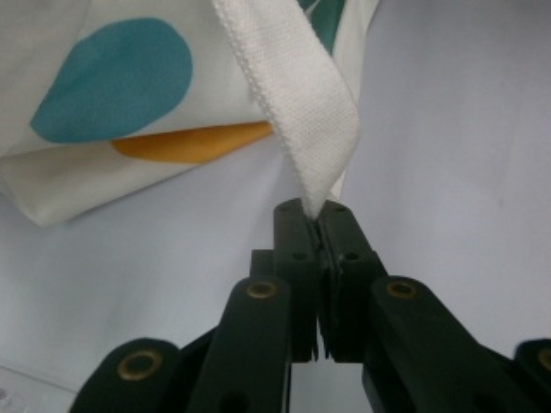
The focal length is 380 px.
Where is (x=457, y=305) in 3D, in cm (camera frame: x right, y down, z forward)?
(9.9, 5.4, 20.3)

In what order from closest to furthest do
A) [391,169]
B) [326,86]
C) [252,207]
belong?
[326,86]
[252,207]
[391,169]

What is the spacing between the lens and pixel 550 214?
9.22 inches

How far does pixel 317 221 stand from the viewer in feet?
0.34

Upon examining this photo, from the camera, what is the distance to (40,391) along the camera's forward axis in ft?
0.52

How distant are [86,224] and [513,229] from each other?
0.791 feet

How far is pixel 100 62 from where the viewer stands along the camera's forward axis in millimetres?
137

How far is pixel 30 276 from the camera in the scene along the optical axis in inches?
6.75

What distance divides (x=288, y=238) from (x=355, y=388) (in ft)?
0.41

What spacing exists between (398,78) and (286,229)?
19.7 cm

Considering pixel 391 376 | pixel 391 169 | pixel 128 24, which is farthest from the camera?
pixel 391 169

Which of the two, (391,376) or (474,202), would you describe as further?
(474,202)

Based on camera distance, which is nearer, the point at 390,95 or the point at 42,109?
the point at 42,109

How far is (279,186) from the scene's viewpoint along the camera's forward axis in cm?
20.8

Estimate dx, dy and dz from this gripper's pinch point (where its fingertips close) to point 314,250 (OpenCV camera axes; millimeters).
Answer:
(0, 2, -28)

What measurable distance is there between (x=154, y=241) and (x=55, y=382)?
0.07 metres

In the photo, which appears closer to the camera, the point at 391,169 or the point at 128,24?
the point at 128,24

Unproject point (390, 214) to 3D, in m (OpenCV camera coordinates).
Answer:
(0.066, 0.004, 0.215)

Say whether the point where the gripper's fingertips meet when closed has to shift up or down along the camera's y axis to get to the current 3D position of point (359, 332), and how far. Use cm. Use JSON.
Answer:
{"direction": "down", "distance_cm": 1.9}

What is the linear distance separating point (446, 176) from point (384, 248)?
0.215 ft

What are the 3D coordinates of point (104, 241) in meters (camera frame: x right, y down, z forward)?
(-0.084, 0.017, 0.182)

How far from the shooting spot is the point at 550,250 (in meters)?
0.23

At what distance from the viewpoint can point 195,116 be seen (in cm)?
16.8

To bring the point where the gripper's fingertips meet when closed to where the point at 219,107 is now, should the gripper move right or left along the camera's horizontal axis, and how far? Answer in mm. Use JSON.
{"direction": "left", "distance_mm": 34}

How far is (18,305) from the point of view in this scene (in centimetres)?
16.7

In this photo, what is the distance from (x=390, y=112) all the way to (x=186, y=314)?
171 mm

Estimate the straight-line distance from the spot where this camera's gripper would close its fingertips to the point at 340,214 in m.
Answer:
0.02
